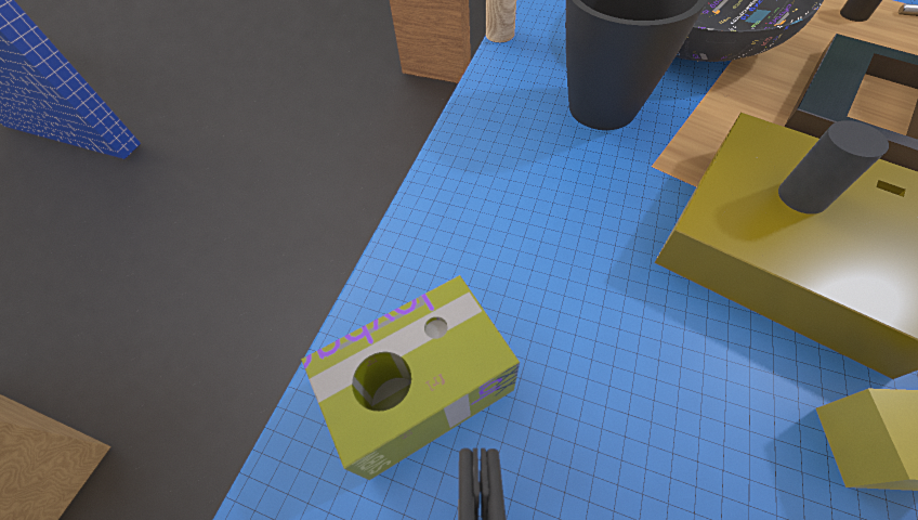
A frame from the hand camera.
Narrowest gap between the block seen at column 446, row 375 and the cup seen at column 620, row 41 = 15 cm
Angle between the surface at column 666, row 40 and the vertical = 7°
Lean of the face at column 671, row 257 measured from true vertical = 0°
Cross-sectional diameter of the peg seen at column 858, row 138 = 2 cm
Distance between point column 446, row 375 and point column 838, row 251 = 18 cm
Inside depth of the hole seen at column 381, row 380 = 3 cm
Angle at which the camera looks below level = 58°
